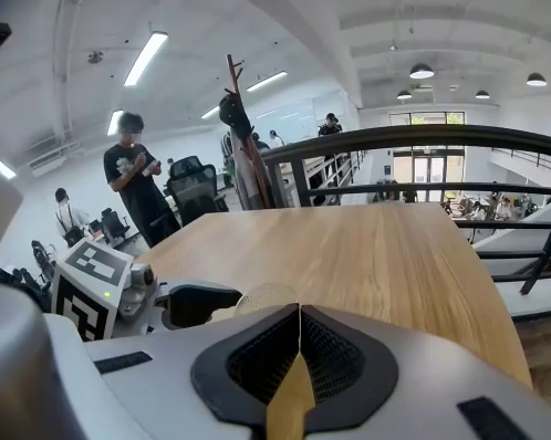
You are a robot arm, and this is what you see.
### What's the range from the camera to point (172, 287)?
18.5 cm

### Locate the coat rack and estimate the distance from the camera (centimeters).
(235, 79), 87.6 cm

